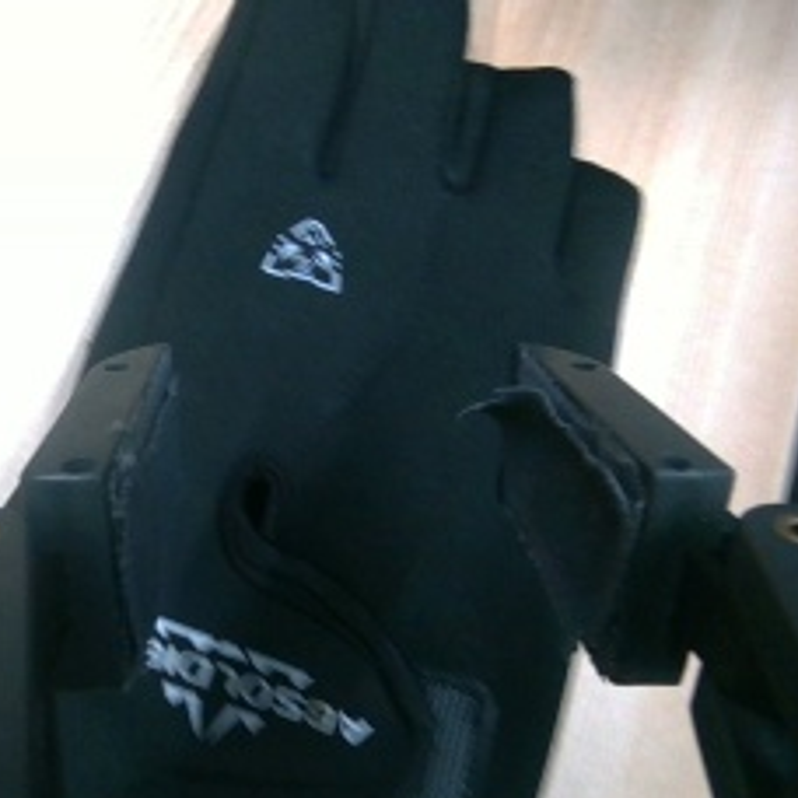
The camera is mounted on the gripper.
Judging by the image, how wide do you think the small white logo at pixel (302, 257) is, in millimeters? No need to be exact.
15 millimetres

